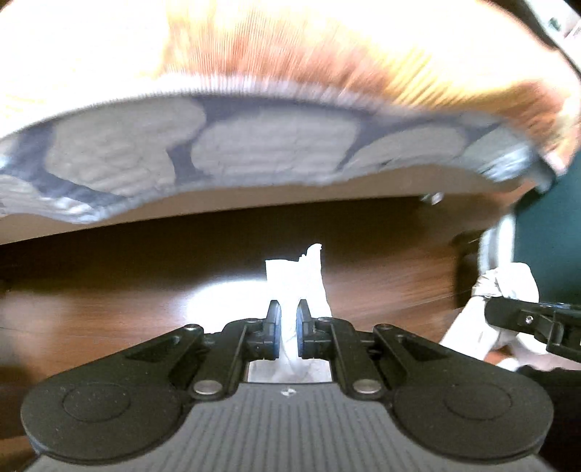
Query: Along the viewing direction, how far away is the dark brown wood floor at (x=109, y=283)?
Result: 16.0 in
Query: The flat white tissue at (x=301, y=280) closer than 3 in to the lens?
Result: no
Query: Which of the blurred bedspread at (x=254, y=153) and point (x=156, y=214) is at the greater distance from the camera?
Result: point (x=156, y=214)
